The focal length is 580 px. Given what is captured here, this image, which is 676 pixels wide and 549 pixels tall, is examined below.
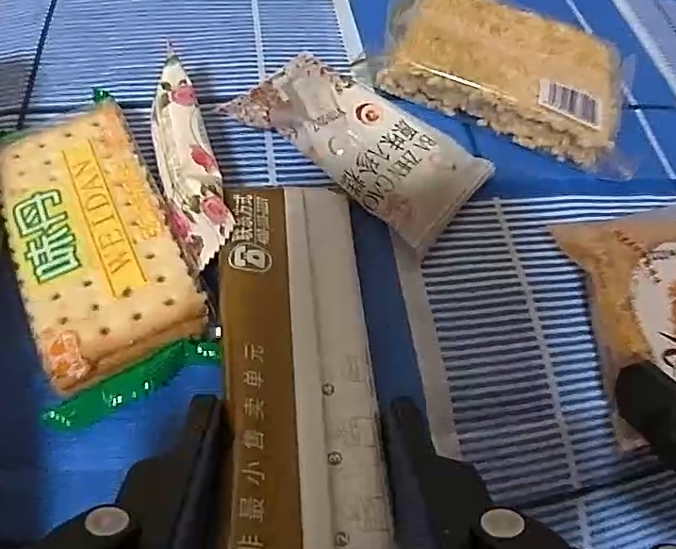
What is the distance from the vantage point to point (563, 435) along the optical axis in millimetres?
162

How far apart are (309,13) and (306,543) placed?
0.721 ft

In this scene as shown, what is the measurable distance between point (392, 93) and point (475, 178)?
0.053 meters

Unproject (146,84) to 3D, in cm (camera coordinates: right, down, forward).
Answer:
(-7.4, -7.4, 21.0)

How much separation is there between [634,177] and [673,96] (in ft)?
0.255

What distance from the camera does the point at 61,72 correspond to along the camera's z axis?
207 millimetres

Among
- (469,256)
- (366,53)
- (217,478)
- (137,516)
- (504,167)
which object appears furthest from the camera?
(366,53)

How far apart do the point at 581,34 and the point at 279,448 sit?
0.221 metres

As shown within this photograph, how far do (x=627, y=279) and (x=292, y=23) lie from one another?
0.172m

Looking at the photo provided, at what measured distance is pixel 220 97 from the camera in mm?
210

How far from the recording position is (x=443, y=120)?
8.60 inches

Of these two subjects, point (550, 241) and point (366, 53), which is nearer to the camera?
point (550, 241)

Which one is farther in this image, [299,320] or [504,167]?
[504,167]

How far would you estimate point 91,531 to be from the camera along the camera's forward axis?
0.074m

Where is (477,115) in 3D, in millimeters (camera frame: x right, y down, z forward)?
(55, -61, 216)

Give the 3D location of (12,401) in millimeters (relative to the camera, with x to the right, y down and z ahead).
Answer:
(-93, 37, 145)

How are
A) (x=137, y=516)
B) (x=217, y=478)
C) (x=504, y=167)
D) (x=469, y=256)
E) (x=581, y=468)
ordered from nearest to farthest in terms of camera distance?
1. (x=137, y=516)
2. (x=217, y=478)
3. (x=581, y=468)
4. (x=469, y=256)
5. (x=504, y=167)

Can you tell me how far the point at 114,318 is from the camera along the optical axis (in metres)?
0.146

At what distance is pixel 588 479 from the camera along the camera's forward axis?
0.156m

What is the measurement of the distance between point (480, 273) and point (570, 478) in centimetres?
7.2

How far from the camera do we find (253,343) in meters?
0.131

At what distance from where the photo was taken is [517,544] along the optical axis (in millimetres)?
75

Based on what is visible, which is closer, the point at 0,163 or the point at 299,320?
the point at 299,320
